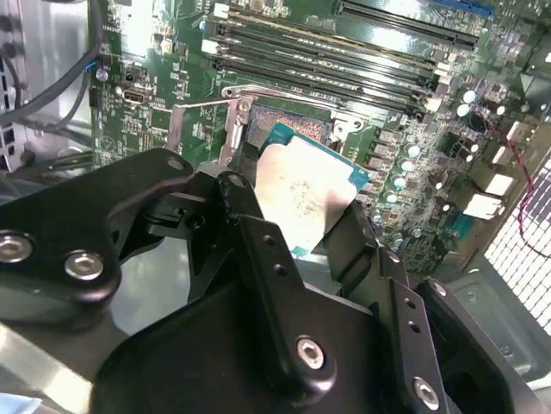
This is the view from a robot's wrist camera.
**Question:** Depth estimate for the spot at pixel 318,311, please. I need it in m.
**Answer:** 0.084 m.

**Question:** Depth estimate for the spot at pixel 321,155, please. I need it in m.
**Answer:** 0.134 m.

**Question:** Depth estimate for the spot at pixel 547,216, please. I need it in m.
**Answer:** 0.210 m.

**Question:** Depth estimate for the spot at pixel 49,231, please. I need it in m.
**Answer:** 0.063 m.

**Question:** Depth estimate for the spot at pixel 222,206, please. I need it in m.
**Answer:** 0.100 m.

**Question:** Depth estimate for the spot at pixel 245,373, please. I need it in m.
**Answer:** 0.061 m.

